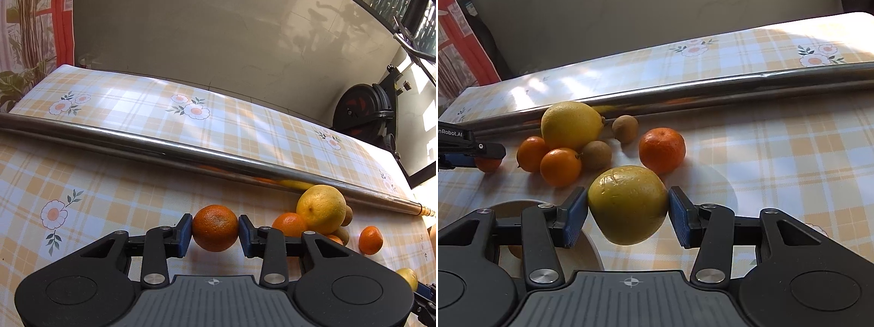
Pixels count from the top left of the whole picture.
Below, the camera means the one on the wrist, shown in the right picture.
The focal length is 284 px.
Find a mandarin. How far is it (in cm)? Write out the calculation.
Pixel: (663, 150)
Edge pixels: (647, 131), (677, 168)
Size in the image = √((677 - 647)² + (168 - 131)²) = 48 px
Real size ≈ 3.9 cm
Distance from the camera = focal length · real size / size in the image = 284 · 3.9 / 48 = 23.1 cm
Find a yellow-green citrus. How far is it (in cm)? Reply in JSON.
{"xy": [628, 205], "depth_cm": 12.2}
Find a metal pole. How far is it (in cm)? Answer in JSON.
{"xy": [717, 90], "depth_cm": 26.4}
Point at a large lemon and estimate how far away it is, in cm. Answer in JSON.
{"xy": [571, 124], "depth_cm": 26.7}
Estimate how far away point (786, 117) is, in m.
0.234
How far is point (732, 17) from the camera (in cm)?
125.6
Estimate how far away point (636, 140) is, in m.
0.283
